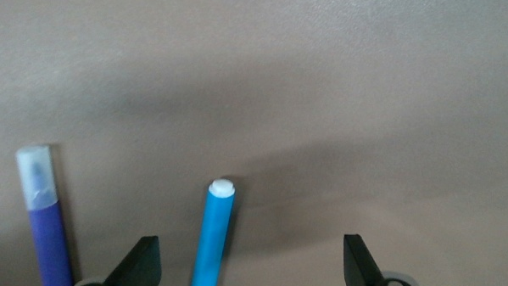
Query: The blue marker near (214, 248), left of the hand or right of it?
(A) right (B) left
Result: B
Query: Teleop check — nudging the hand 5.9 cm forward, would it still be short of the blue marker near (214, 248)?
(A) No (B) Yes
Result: A
